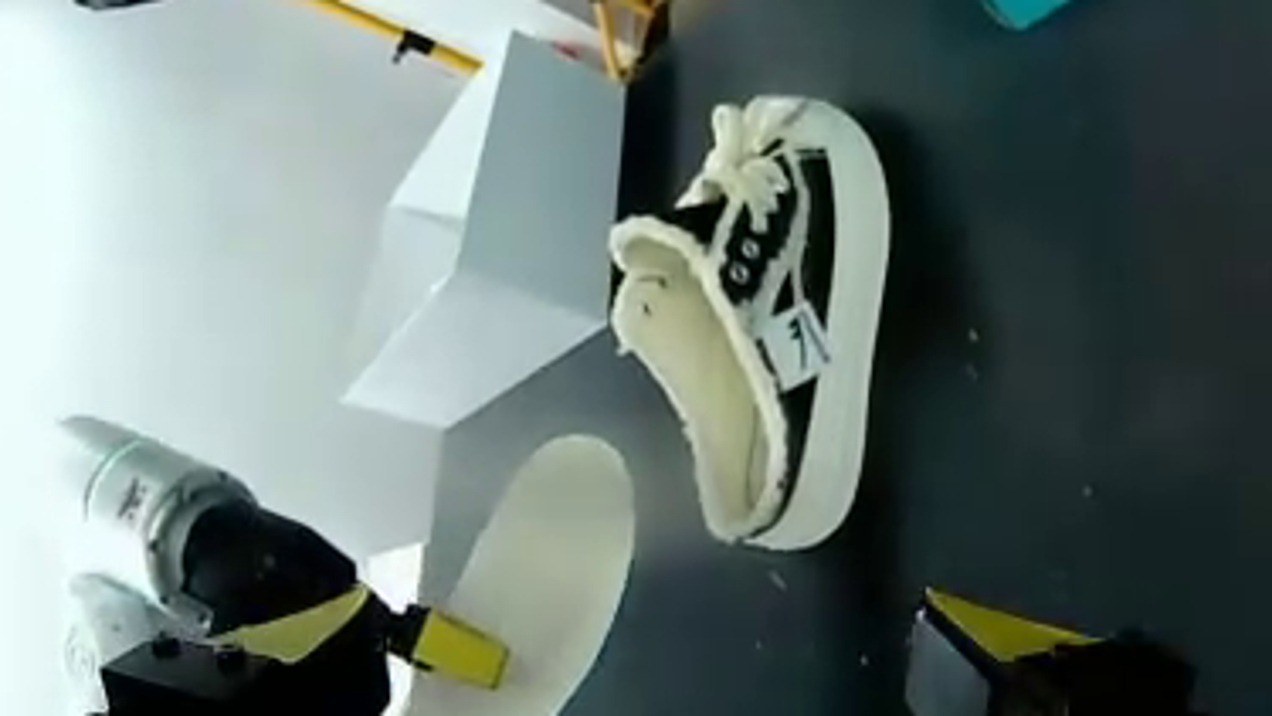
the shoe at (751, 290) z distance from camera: 327 mm.
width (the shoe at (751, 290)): 138 mm.
